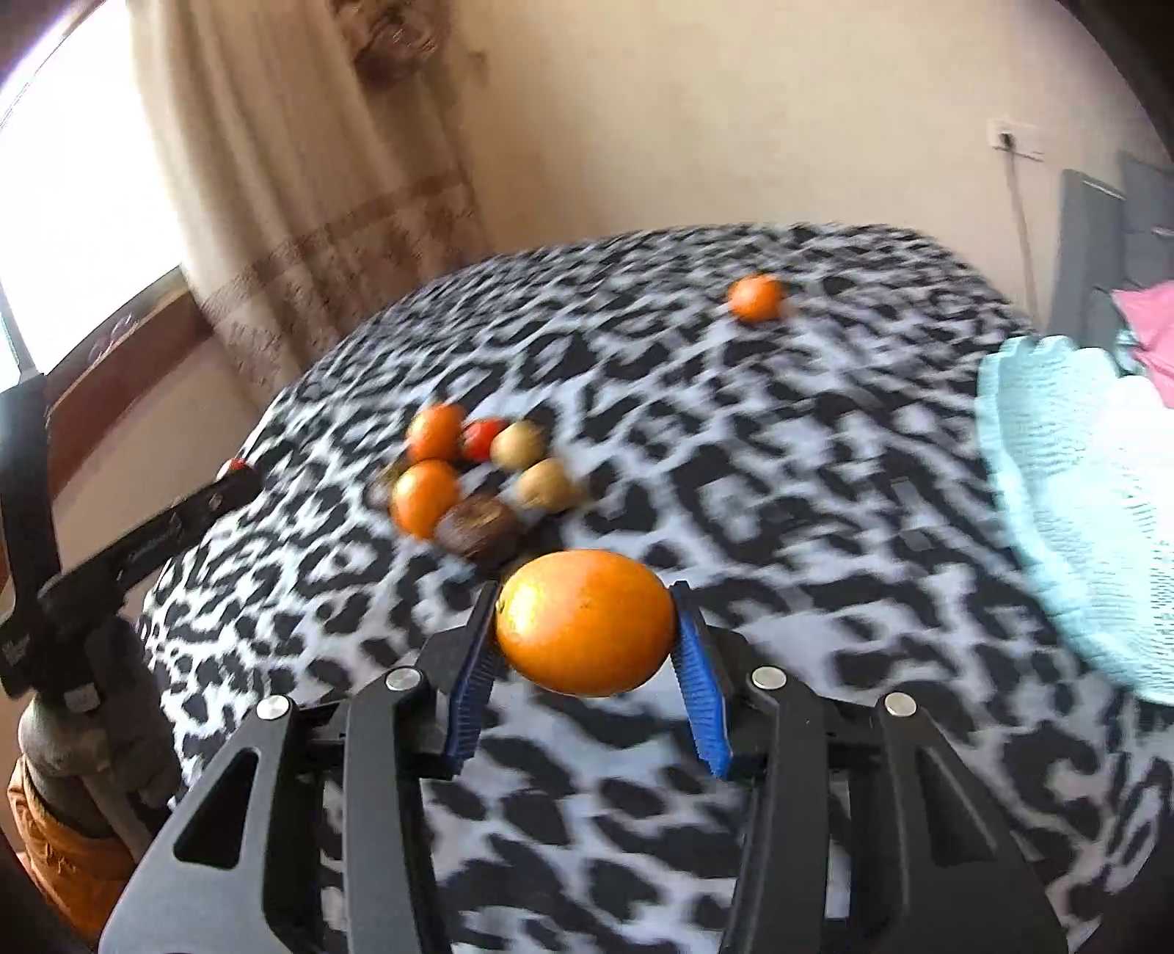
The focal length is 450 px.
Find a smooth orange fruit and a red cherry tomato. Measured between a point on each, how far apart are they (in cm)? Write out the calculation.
Smooth orange fruit: pixel (434, 435), depth ≈ 26.3 cm
Red cherry tomato: pixel (478, 435), depth ≈ 26.5 cm
Offset across the image ≈ 2.8 cm
Depth offset = 26.5 − 26.3 = 0.2 cm
Total distance = √(offset across the image² + depth offset²) = √(2.8² + 0.2²) = 2.8 cm
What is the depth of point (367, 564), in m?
0.24
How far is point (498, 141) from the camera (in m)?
0.98
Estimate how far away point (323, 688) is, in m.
0.18
